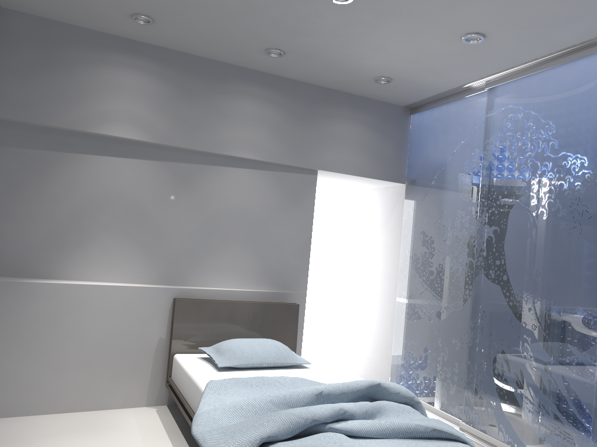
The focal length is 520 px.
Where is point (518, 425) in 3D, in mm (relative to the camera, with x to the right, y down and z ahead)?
(1484, 1366, 3486)

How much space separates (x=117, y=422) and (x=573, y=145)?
353cm

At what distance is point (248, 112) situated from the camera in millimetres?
4319

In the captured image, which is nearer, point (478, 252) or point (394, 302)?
point (478, 252)

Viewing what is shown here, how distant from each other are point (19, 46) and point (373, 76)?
2640 mm

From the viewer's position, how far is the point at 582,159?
3.25 meters

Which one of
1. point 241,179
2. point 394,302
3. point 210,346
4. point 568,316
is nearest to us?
point 568,316

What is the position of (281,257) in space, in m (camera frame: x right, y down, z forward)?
(-0.14, 0.30, 4.49)

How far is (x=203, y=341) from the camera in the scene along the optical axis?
3969 mm

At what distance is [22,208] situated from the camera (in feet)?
12.1

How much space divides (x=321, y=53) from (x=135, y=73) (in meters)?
1.42

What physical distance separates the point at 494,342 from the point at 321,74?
251 centimetres

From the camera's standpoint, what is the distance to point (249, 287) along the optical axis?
4.37m

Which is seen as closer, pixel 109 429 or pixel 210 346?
pixel 109 429

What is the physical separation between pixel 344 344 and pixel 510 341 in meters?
2.42

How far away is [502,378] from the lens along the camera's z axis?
3650mm

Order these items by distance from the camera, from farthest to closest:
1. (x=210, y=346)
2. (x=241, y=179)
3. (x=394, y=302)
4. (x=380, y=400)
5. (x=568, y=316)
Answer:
1. (x=394, y=302)
2. (x=241, y=179)
3. (x=210, y=346)
4. (x=568, y=316)
5. (x=380, y=400)

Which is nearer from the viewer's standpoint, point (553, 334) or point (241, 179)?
point (553, 334)

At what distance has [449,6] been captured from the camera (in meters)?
2.97

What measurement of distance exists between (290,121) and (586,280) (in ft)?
8.46

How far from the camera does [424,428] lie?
2.40m

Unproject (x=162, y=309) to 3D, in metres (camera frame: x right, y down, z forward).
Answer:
(-1.03, 0.66, 3.93)

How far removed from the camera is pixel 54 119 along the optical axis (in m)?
3.68
